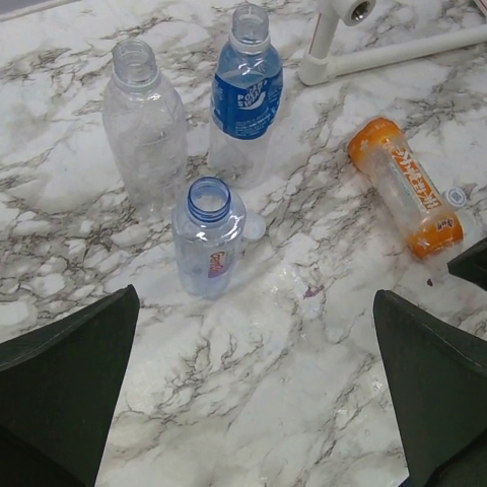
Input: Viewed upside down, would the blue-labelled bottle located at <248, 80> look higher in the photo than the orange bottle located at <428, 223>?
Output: no
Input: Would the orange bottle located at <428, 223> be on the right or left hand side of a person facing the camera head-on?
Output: left
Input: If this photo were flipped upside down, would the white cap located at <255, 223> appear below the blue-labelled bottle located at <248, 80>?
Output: no
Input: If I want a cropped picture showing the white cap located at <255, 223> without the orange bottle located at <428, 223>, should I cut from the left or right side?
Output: right
